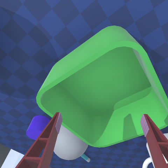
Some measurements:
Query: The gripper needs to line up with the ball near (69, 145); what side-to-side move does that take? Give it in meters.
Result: left by 0.042 meters
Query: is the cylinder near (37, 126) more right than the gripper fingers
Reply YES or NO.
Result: NO
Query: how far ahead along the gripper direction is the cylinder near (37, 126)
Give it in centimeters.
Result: 4.7 centimeters
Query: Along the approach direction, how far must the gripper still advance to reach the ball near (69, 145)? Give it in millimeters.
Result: 15 millimeters
